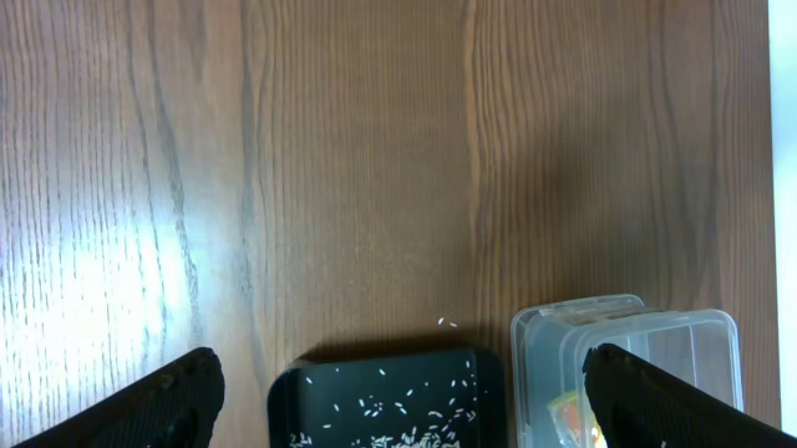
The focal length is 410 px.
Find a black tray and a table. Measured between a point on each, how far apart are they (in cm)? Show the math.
Black tray: at (326, 397), depth ≈ 34.0 cm
Table: at (372, 148), depth ≈ 35.3 cm
Difference across the image ≈ 21.5 cm
Depth difference = 35.3 - 34.0 = 1.3 cm
Distance = sqrt(difference across the image^2 + depth difference^2) = sqrt(21.5^2 + 1.3^2) = 21.5 cm
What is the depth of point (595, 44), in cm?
39.7
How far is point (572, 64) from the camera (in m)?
0.39
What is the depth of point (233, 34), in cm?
32.9
